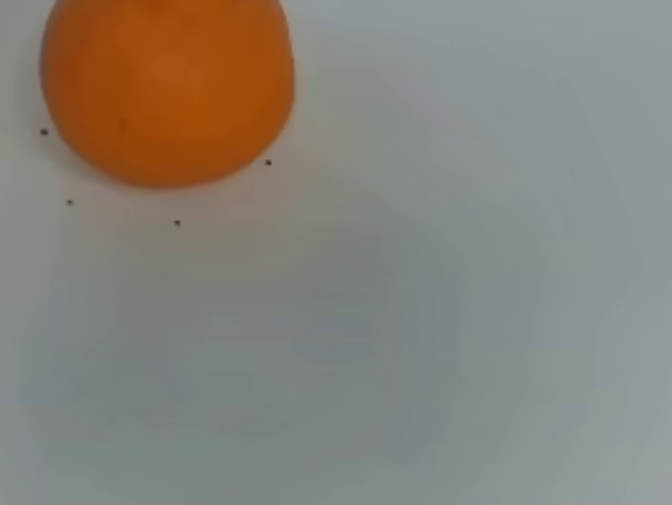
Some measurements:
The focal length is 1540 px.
> depth from camera for the spot at 579,379
1: 97cm 2: 46cm 3: 424cm 4: 202cm
2
> Could you estimate how much farther the spot at 576,82 is from the camera than the spot at 234,478?
1: 25cm 2: 16cm 3: 11cm 4: 39cm
3
> How far apart are the spot at 589,272 and the spot at 368,62 in real space, point to point?
1: 25cm 2: 54cm 3: 11cm
3
